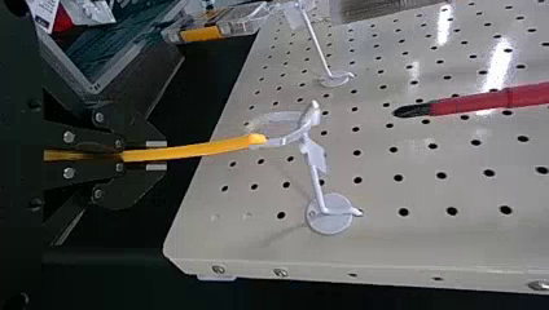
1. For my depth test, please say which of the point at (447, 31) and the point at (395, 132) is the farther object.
point at (447, 31)
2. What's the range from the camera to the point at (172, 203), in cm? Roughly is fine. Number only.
28
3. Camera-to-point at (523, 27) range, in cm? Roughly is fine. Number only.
29
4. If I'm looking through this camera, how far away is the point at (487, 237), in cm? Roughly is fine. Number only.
16
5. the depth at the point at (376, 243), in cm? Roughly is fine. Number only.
18
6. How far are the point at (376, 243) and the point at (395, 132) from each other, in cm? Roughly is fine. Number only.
10
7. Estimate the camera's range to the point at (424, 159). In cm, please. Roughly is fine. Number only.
21
